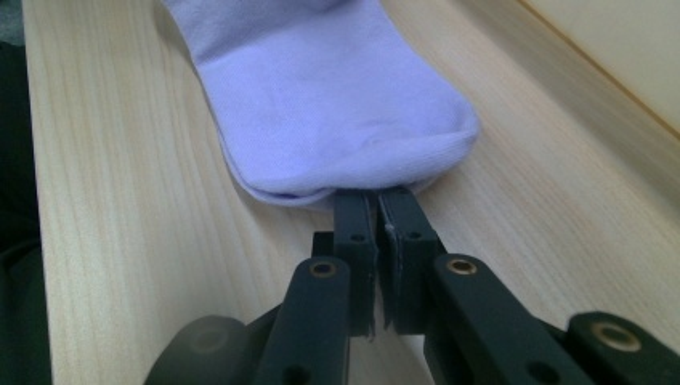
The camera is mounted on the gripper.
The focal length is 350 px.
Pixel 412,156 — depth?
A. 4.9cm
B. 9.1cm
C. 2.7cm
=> B
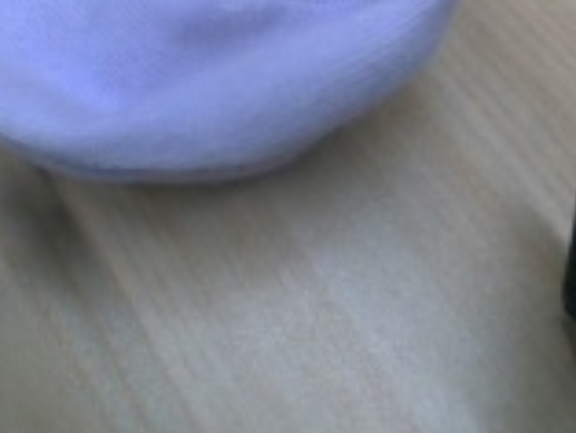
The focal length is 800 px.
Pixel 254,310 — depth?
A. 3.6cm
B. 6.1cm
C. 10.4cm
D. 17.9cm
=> C
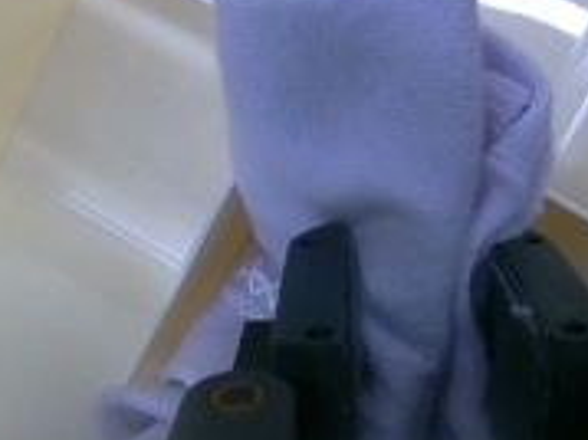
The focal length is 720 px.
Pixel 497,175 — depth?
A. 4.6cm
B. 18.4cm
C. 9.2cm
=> C
